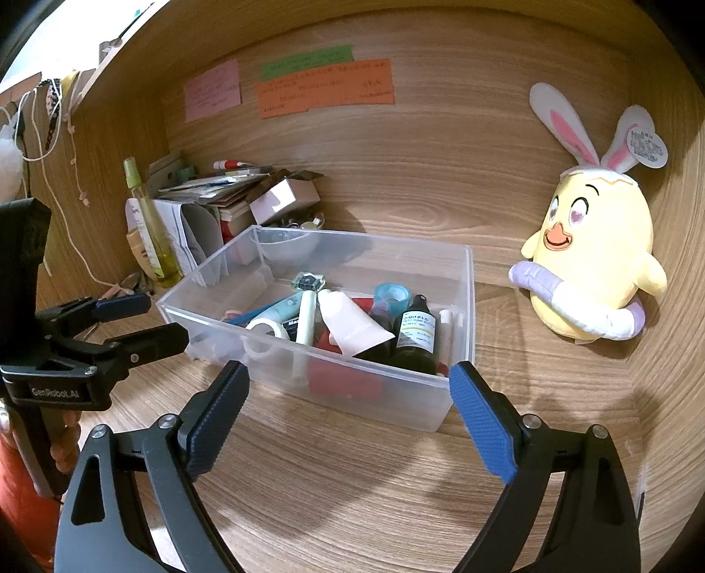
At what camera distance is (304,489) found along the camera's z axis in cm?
15.1

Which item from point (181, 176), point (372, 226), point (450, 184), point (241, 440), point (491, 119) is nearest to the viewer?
point (241, 440)

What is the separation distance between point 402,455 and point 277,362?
11.1cm

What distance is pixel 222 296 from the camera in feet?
0.931

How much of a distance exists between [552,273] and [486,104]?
0.209 m

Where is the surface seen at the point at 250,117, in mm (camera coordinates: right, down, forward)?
(-151, -276, 346)

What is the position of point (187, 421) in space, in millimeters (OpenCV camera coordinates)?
(-47, 37, 64)

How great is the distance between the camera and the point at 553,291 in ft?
0.583

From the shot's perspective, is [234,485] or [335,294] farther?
[335,294]

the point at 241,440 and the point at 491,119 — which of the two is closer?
the point at 241,440

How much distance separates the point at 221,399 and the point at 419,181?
0.334m

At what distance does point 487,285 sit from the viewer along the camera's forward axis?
311mm

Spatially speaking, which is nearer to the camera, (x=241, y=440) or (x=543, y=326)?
(x=241, y=440)

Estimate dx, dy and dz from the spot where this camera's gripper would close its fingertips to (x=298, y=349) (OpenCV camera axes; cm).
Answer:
(-3.1, -0.3, 3.2)

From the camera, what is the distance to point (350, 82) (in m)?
0.273

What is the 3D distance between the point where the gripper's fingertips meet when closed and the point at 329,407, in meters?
0.095

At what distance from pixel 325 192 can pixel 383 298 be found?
0.200 m

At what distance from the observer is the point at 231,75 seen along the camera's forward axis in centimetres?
30.4

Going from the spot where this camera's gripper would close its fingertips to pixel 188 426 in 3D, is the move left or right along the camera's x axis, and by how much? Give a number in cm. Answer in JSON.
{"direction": "left", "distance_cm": 4.7}

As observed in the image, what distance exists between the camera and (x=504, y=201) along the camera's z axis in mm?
291

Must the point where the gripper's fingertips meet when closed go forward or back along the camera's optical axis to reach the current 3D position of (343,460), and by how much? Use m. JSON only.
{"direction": "forward", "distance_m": 0.039}

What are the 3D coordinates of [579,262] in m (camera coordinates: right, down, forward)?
(0.197, -0.026, 0.167)

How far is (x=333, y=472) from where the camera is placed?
16.1 cm

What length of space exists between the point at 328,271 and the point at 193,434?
10.62 inches

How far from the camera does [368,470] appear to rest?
6.32 inches

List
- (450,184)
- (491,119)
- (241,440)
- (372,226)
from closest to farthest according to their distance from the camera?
(241,440), (491,119), (450,184), (372,226)

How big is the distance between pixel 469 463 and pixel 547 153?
337mm
